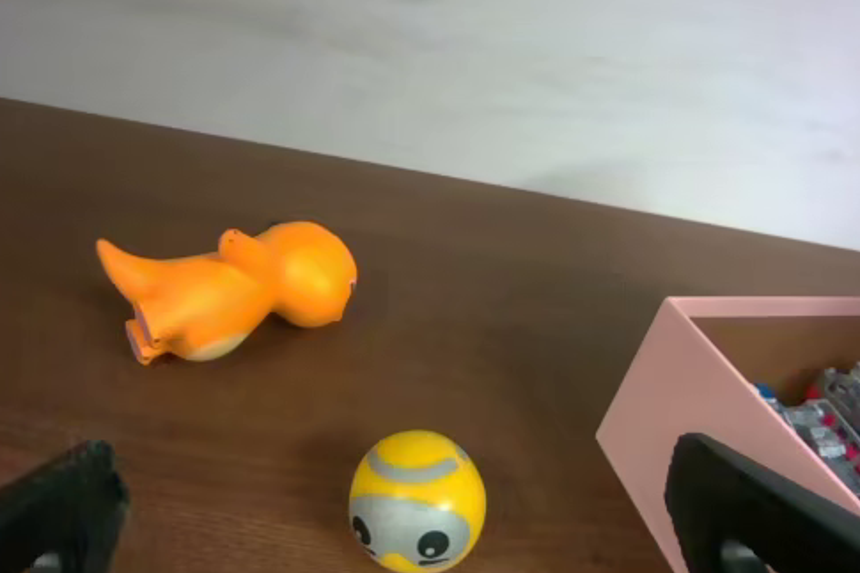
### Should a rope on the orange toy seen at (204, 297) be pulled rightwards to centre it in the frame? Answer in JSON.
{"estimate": "yes"}

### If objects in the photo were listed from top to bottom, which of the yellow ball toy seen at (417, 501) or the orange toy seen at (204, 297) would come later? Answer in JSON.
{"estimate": "the yellow ball toy"}

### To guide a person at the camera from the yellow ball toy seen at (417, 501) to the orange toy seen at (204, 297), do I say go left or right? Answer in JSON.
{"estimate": "left"}

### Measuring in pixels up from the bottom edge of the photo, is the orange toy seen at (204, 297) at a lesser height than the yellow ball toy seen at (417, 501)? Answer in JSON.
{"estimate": "no"}

